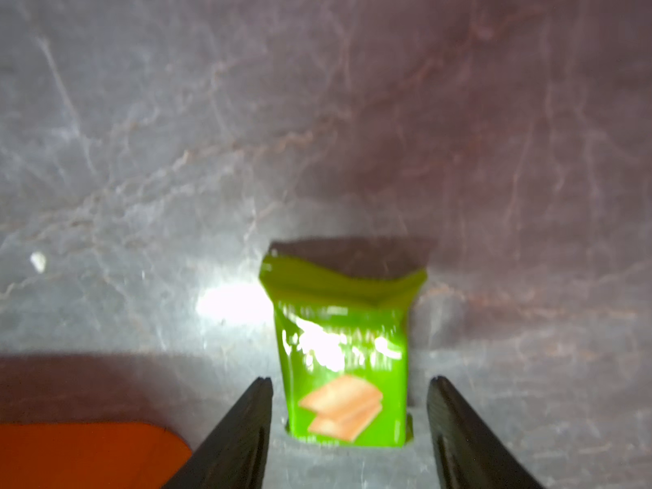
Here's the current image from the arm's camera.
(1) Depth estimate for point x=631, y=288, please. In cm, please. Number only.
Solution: 8.3
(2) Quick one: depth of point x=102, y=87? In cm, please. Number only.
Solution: 7.9
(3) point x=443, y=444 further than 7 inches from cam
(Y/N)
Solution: N
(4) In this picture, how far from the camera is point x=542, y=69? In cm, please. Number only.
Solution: 6.3
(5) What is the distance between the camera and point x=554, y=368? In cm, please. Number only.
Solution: 10.0
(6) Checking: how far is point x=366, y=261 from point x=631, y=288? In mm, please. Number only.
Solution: 88
